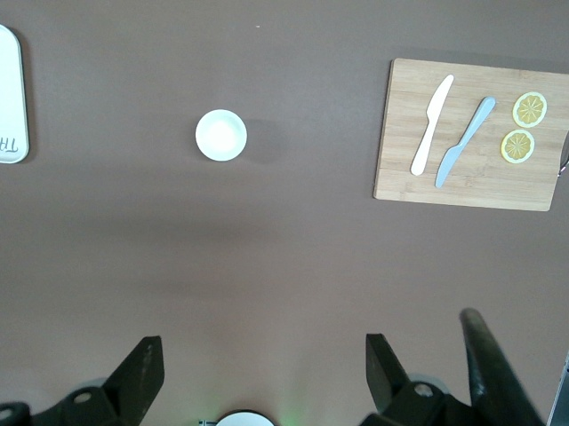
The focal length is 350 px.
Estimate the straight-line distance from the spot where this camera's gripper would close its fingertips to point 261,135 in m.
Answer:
0.48

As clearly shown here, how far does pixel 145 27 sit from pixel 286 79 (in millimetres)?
244

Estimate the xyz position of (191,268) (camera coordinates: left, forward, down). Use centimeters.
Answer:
(18.1, 65.4, 10.3)

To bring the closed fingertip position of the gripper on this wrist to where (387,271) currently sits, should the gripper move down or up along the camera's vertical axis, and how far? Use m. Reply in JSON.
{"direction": "down", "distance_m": 0.051}

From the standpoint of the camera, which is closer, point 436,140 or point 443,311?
point 436,140

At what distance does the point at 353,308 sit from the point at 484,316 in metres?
0.27

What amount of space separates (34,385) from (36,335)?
0.383ft

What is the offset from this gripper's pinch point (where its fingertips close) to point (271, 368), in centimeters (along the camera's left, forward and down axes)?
(2.1, 54.7, 26.1)

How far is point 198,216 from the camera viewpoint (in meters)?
0.63

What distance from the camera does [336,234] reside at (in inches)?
25.50

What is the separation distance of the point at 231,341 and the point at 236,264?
0.543 ft

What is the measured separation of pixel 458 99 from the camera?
58.8cm

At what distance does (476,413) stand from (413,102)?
1.880 ft

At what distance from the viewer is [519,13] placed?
56.9 centimetres

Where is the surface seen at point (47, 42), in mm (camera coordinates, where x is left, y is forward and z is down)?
(390, 556, -281)

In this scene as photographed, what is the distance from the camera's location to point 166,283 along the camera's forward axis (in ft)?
2.17

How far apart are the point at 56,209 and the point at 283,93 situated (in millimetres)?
459

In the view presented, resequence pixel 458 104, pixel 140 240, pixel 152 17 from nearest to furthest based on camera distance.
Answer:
pixel 152 17
pixel 458 104
pixel 140 240

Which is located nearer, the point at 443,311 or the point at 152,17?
the point at 152,17

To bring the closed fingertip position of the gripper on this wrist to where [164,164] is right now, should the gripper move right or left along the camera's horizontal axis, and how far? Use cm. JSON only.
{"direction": "left", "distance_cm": 20.6}

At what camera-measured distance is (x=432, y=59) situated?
0.58 meters

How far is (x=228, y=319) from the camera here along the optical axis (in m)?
0.68

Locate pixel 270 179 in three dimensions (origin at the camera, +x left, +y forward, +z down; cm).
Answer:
(2.9, 62.0, -6.3)

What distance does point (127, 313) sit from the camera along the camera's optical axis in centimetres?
67.2

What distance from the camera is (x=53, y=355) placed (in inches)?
27.13

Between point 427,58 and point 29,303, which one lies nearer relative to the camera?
point 427,58

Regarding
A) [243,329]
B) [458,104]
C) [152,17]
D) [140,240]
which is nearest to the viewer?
[152,17]
